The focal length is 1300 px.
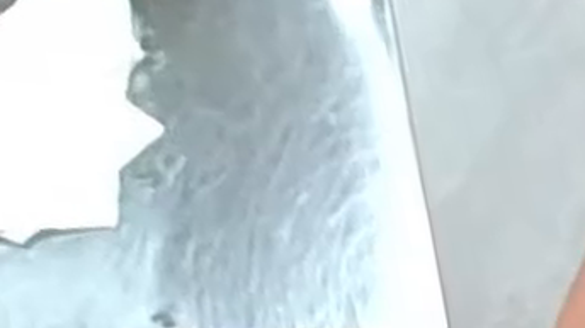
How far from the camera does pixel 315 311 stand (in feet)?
2.333

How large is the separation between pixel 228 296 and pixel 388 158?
12.6 centimetres

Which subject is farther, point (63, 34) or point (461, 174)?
point (461, 174)

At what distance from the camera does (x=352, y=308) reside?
710 mm

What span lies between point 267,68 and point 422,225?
13.8cm

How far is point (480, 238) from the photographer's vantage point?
1.604m

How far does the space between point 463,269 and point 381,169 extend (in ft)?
2.839

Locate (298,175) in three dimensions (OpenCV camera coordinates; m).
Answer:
(0.004, 0.007, 0.754)

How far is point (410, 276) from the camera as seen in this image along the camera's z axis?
0.714 meters

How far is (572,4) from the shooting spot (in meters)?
1.746

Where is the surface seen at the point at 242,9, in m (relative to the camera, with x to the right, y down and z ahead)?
(-0.031, -0.095, 0.807)

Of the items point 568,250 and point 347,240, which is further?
point 568,250

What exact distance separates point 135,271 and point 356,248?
0.401 feet

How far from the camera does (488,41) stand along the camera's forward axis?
5.580 ft

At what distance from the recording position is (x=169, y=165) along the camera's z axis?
0.760 metres

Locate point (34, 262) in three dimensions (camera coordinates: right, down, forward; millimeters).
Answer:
(-142, 54, 735)

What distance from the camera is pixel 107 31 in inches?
31.41

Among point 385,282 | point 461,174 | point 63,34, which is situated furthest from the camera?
point 461,174

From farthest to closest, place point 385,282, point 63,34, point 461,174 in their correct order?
point 461,174 > point 63,34 > point 385,282

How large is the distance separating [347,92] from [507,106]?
2.944ft

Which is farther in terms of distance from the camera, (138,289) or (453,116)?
(453,116)

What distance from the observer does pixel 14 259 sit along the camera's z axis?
2.417 feet

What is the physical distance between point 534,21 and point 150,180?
3.517ft
